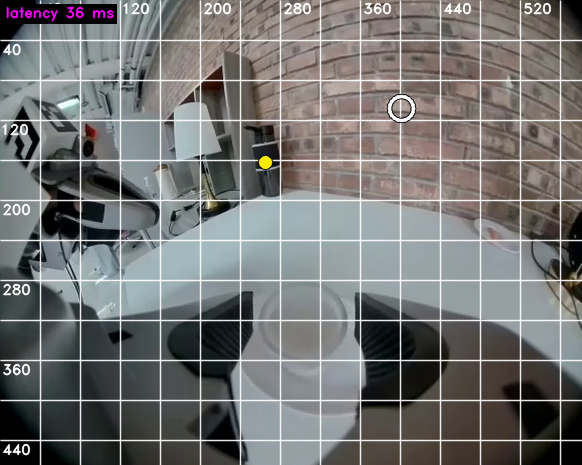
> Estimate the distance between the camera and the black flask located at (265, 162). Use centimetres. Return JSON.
{"result_cm": 47.8}
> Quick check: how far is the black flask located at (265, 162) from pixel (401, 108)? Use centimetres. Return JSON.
{"result_cm": 43.4}
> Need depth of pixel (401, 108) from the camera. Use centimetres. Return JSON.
{"result_cm": 26.3}
